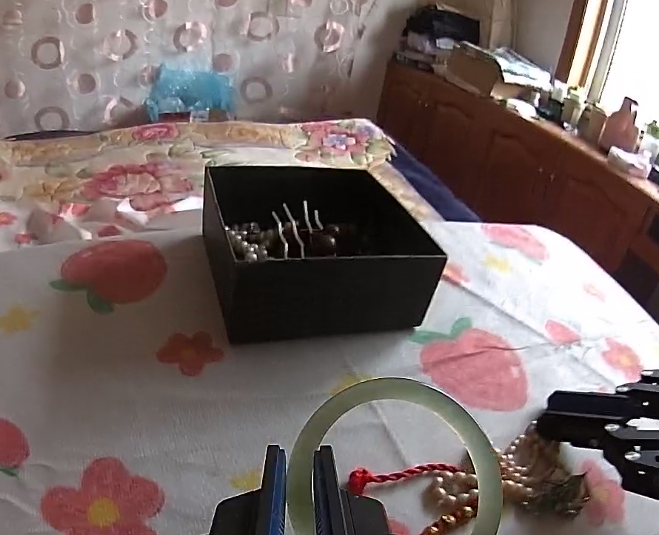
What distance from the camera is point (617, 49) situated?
1.61m

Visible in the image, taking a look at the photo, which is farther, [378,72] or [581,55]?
[378,72]

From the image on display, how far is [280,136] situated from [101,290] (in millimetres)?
1192

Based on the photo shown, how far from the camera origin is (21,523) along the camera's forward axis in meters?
0.14

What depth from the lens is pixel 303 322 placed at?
0.844ft

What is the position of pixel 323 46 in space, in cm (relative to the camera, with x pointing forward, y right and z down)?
(201.2, -1.5, -106.9)

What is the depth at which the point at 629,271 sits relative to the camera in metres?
1.27

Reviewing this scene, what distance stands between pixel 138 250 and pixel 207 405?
0.499 ft

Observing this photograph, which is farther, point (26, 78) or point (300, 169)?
point (26, 78)

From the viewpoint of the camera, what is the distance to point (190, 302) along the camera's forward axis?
276 millimetres

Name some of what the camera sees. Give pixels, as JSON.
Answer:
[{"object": "black cardboard box", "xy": [323, 258]}, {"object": "pale green jade bangle", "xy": [394, 473]}]

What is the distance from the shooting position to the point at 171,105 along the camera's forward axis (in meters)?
1.82

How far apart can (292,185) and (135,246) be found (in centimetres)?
12.6

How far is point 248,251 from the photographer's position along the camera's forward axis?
0.30m

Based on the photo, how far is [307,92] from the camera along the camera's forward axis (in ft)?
6.96

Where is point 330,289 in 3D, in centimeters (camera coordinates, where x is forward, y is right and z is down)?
(24.9, 0.1, 1.2)

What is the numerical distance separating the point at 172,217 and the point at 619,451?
79.0 cm

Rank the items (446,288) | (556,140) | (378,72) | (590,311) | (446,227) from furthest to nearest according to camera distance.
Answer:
(378,72), (556,140), (446,227), (590,311), (446,288)
